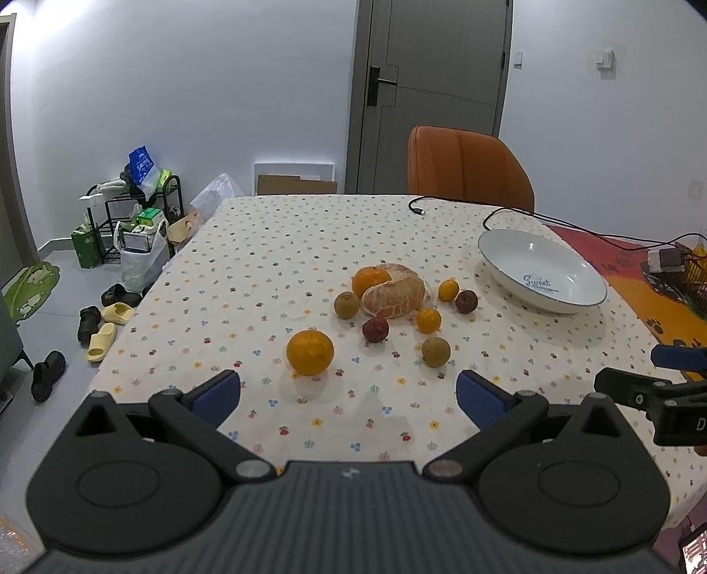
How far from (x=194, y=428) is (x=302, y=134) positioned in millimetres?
1845

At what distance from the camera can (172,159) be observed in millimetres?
1632

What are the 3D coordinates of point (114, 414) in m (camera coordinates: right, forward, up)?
(-0.063, 0.067, -0.032)

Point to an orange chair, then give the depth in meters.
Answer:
(468, 165), 0.849 meters

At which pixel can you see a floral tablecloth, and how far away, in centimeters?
[274,247], 46.0 centimeters

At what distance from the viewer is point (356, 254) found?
45.8 cm

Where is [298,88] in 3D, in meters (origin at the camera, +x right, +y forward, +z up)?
(-0.280, 1.501, 1.113)

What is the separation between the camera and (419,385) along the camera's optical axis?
271 mm

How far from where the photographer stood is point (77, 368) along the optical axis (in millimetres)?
1093

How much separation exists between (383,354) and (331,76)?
1.71m

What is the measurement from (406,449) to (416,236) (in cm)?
37.5

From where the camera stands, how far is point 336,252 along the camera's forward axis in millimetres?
457

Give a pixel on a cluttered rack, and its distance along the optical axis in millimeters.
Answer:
(132, 212), 1594 millimeters

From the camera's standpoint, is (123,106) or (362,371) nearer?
(362,371)

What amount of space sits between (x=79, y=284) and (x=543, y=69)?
2917mm

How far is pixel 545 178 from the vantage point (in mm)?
1297

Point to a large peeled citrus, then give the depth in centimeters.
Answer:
(393,293), 33.5 centimeters

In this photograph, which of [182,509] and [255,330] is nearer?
[182,509]

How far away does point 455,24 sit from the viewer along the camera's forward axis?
1.30 metres

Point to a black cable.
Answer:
(507,207)

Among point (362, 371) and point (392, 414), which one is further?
point (362, 371)

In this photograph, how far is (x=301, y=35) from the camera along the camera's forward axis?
132.6 centimetres
